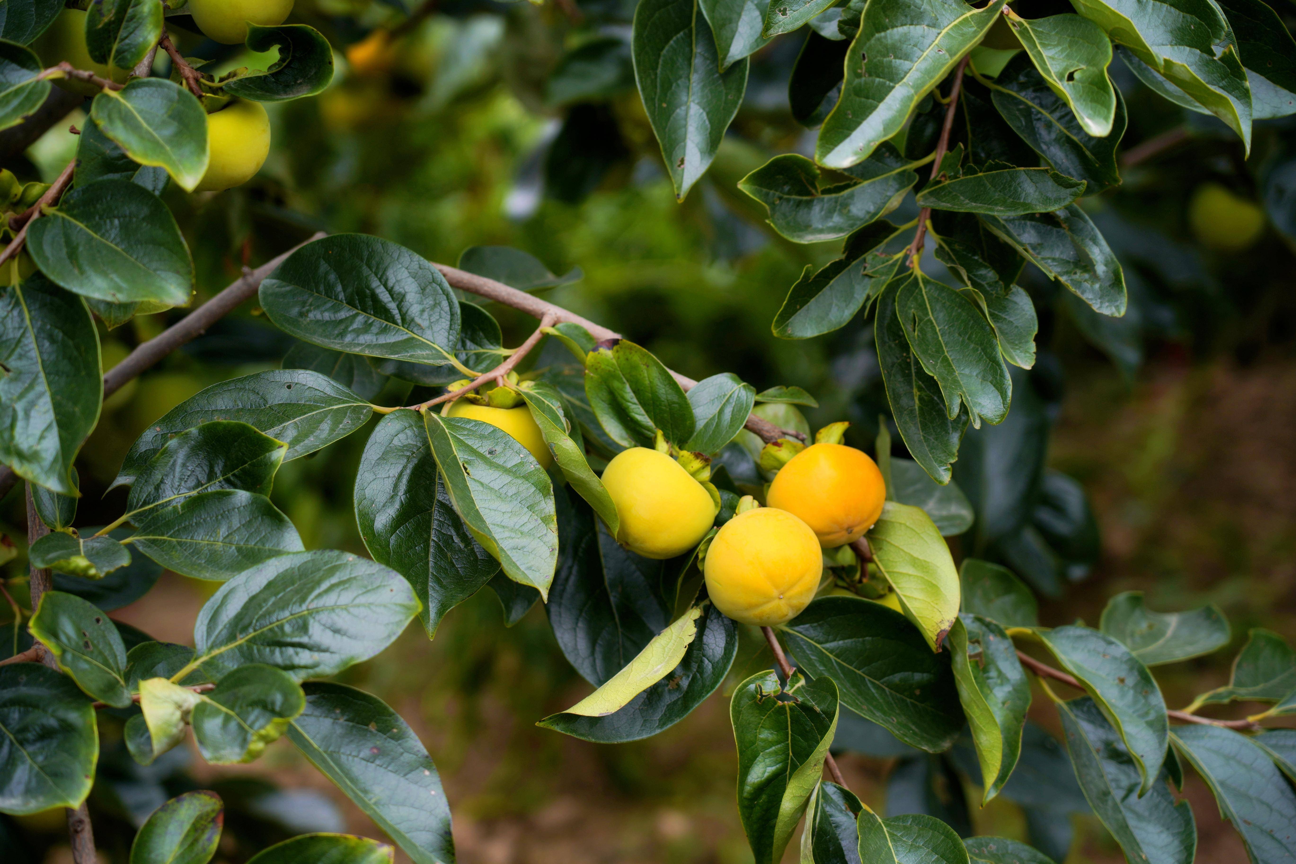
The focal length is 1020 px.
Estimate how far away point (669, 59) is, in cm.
54.4
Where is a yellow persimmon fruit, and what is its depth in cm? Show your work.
Location: (831, 491)
Edges: (774, 476), (882, 505)
Apparent span = sqrt((882 - 774)^2 + (505 - 476)^2) = 112 px
Actual span ≈ 5.4 cm
Depth = focal length * actual span / apparent span = 1020 * 5.4 / 112 = 49.2 cm
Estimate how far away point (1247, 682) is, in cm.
64.0
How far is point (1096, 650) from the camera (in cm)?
57.3
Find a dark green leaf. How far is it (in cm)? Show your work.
Location: (263, 411)
Edges: (131, 447), (367, 403)
Apparent span = sqrt((367 - 131)^2 + (447 - 403)^2) = 240 px
Actual span ≈ 11.6 cm
Depth = focal length * actual span / apparent span = 1020 * 11.6 / 240 = 49.3 cm
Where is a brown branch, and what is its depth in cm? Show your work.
Location: (1168, 713)
Edges: (1018, 658), (1258, 728)
Apparent span = sqrt((1258 - 1018)^2 + (728 - 658)^2) = 250 px
Actual span ≈ 14.8 cm
Depth = focal length * actual span / apparent span = 1020 * 14.8 / 250 = 60.4 cm
